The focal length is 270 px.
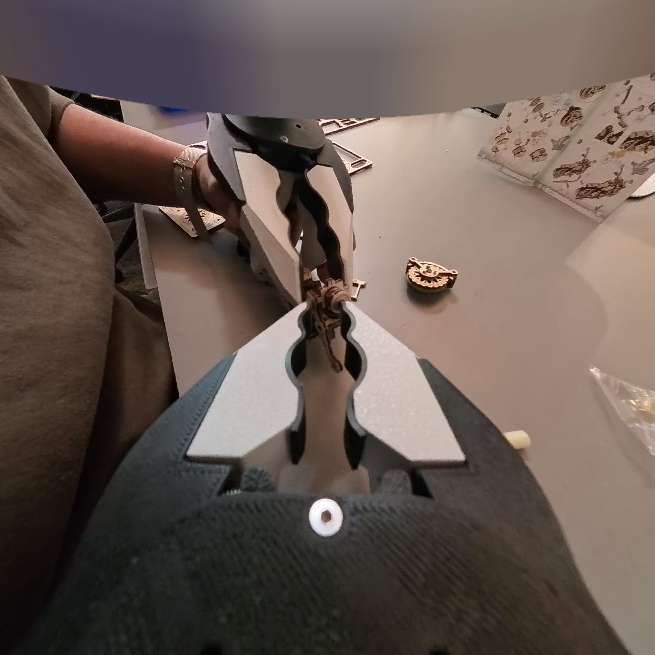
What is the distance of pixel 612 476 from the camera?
163 millimetres

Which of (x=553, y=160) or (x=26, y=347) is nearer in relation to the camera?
(x=26, y=347)

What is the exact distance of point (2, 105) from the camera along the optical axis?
0.155 m

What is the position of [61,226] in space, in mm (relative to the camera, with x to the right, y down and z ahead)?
(-160, -61, 166)

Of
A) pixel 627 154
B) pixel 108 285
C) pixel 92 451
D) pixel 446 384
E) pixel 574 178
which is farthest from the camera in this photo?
pixel 574 178

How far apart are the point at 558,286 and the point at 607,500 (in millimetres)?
173

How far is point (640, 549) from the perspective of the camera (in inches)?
5.64

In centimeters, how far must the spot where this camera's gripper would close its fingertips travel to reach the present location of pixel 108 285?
15.2

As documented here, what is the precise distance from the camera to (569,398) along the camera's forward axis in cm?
19.1

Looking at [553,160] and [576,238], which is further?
[553,160]

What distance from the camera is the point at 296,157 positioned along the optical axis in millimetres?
190

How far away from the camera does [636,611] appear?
0.130 metres

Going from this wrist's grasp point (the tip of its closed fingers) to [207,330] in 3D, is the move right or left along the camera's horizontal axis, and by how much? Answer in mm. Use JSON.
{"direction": "left", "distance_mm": 101}

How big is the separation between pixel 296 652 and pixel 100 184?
0.390 metres

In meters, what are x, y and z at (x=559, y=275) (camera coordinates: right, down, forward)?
(0.218, -0.049, 0.259)

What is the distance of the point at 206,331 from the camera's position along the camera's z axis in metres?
0.230

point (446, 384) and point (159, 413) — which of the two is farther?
point (159, 413)

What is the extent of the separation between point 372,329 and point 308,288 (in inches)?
2.57

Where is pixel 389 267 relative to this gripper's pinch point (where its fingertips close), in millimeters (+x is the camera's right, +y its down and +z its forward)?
(61, -45, 118)

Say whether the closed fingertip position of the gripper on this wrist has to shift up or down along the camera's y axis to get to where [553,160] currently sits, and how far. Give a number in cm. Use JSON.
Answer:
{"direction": "up", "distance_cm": 18.4}

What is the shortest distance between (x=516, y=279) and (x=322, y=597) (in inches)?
11.50

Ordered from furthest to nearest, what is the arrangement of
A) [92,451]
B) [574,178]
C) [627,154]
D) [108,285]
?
[574,178] > [627,154] > [108,285] > [92,451]

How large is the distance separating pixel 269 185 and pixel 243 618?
0.592 ft

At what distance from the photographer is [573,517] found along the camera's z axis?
152 millimetres

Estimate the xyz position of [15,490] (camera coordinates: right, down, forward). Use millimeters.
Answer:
(-112, 59, 99)

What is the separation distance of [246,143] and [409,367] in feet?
0.560

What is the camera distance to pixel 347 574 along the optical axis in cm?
4.3
